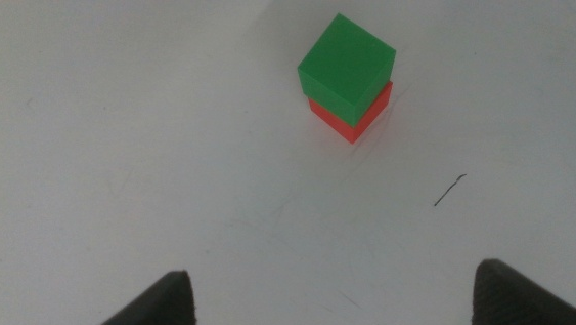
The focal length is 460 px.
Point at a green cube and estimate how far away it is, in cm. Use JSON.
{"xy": [345, 67], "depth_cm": 31.0}
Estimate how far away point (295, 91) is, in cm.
42.6
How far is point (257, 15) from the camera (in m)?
0.44
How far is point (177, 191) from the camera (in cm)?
41.8
